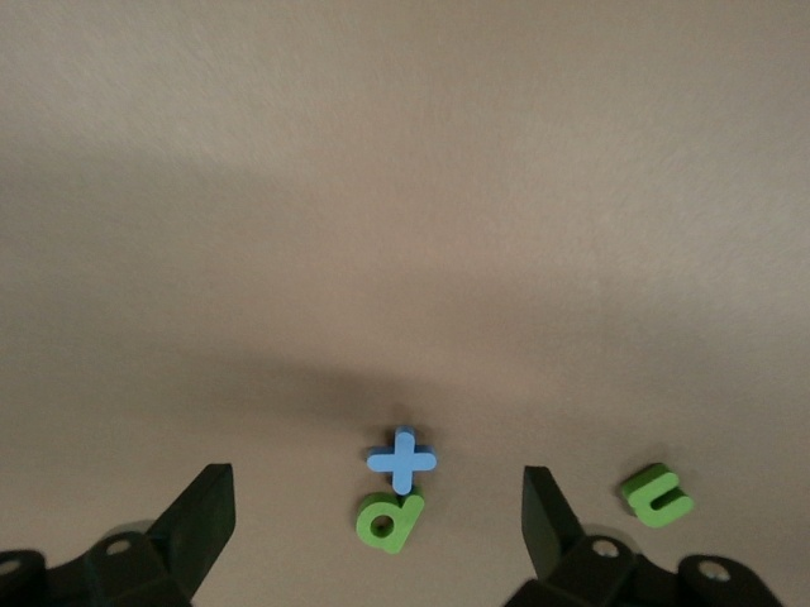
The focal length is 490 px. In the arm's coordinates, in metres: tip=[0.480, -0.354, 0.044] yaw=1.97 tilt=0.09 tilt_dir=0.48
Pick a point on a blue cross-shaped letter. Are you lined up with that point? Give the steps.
Blue cross-shaped letter: at (403, 460)
Where the gripper would land: (384, 428)
Offset right in the picture ≈ 0.008 m
Offset up in the picture ≈ -0.013 m
Picture right, in the arm's axes = (cos(yaw), sin(yaw)) = (cos(1.97), sin(1.97)) = (-0.389, 0.921)
Picture up, in the arm's axes = (-sin(yaw), cos(yaw)) = (-0.921, -0.389)
Move = offset right × picture right + offset up × picture up = 0.008 × (-0.389, 0.921) + (-0.013) × (-0.921, -0.389) = (0.009, 0.012) m
Goal = tip + move = (0.480, -0.354) + (0.009, 0.012) = (0.489, -0.342) m
Distance to move = √(0.009² + 0.012²) = 0.015 m
Lined up (within 0.02 m)? 0.015 < 0.02, so yes
